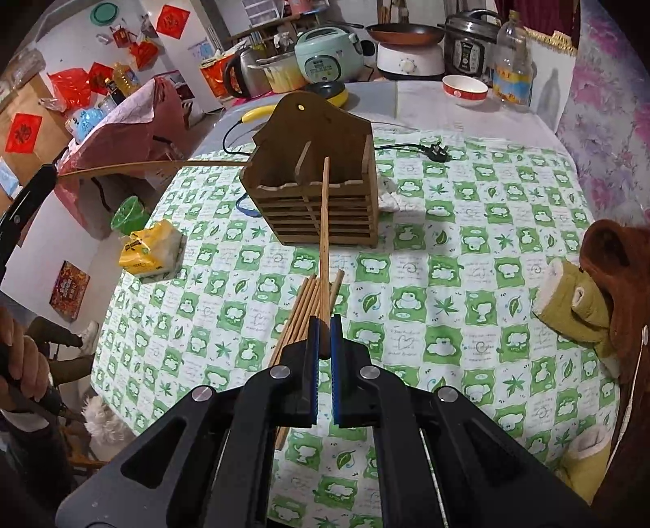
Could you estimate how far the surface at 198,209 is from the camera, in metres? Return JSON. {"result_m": 0.469}
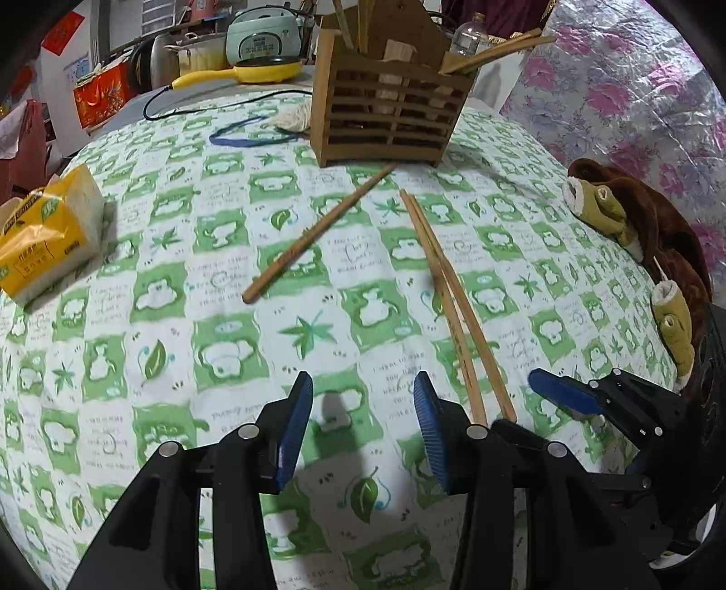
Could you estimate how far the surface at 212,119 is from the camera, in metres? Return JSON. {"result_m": 0.277}
